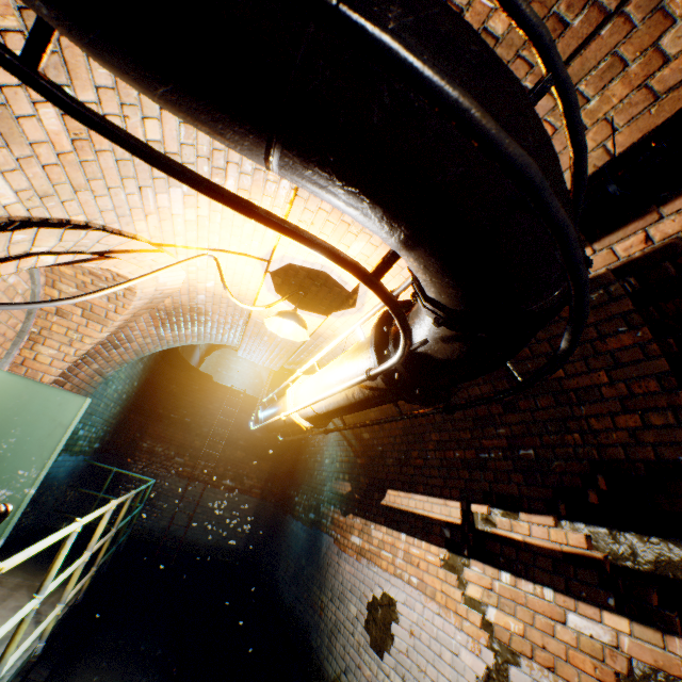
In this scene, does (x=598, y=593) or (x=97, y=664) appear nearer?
(x=598, y=593)

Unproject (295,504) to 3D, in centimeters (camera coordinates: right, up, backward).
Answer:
(-110, -397, -827)

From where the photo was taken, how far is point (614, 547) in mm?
2061

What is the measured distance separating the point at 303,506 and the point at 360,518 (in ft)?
10.2

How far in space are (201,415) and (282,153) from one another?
10.2 m

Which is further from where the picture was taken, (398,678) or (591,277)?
(398,678)

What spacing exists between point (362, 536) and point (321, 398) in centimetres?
342

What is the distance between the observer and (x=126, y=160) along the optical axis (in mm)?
2119

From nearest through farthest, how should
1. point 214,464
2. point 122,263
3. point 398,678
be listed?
1. point 122,263
2. point 398,678
3. point 214,464

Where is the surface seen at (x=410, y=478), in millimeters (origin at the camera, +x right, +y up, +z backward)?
(844, -1668, -4121)

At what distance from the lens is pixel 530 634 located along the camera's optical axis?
7.76 ft

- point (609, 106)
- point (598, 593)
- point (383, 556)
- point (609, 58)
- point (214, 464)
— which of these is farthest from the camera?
point (214, 464)

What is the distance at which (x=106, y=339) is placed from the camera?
407cm

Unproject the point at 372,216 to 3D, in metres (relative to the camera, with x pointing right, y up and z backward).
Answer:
(0.08, 0.31, -0.85)

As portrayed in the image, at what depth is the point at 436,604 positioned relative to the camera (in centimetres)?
321

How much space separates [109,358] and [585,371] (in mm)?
5527

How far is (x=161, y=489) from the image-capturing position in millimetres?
8961

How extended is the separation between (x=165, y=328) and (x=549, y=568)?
504 centimetres

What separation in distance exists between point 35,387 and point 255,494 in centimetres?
772

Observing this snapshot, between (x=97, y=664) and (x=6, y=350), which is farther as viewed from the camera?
(x=97, y=664)

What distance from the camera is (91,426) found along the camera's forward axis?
6445 millimetres

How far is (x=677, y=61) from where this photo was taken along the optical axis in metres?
1.31

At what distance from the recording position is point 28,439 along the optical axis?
2.96 meters
